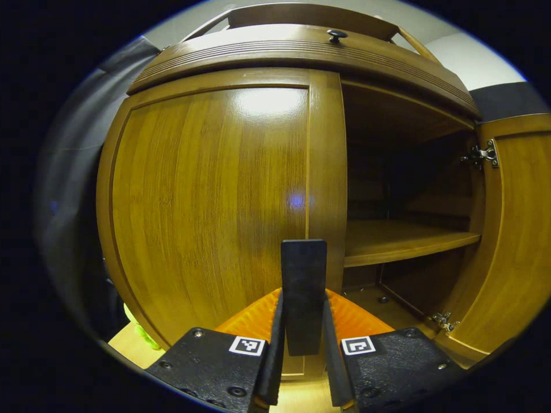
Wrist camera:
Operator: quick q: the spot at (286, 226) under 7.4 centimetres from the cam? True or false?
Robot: False
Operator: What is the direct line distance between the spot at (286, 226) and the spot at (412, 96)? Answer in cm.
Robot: About 23.1 centimetres.
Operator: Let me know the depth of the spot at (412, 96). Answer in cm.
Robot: It's roughly 13.6 centimetres from the lens.
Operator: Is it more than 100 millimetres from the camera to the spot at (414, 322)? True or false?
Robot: True
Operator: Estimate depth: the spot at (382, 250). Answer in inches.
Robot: Looks like 6.4 inches.
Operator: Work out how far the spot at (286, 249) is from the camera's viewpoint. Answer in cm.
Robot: Its depth is about 11.5 centimetres.
